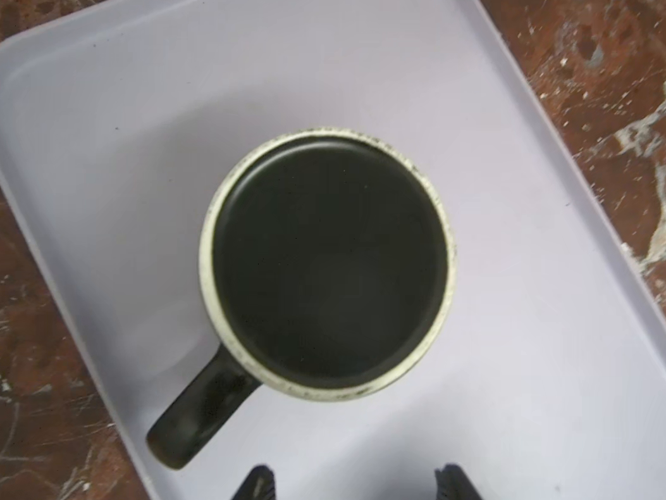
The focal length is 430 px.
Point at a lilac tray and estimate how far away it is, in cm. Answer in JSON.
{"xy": [541, 395], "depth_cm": 23.7}
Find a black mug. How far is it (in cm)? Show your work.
Position in the image: (331, 264)
Opposite edges: (200, 283), (430, 344)
Size in the image = √((430 − 200)² + (344 − 283)²) = 238 px
Actual size ≈ 7.1 cm
Distance from the camera = focal length × actual size / size in the image = 430 × 7.1 / 238 = 12.8 cm
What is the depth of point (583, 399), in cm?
24.1
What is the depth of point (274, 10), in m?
0.246
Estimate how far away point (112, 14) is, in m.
0.222
